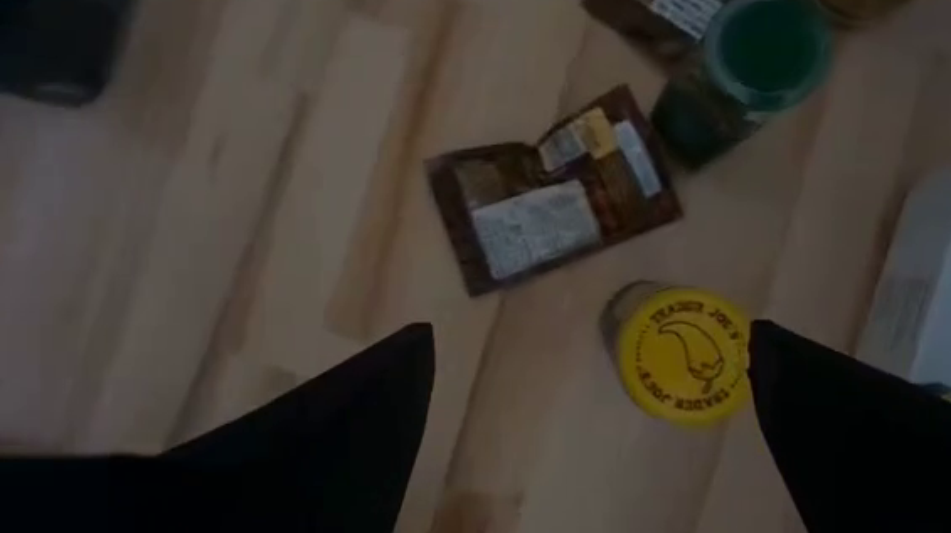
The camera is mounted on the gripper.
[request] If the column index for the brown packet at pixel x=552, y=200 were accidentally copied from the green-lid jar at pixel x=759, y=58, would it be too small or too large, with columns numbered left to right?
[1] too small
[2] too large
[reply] 2
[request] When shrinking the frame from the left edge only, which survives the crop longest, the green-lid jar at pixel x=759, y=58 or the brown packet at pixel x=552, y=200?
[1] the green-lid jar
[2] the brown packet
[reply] 1
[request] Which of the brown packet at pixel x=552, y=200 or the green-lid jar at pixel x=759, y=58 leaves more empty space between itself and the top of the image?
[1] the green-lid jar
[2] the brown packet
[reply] 2
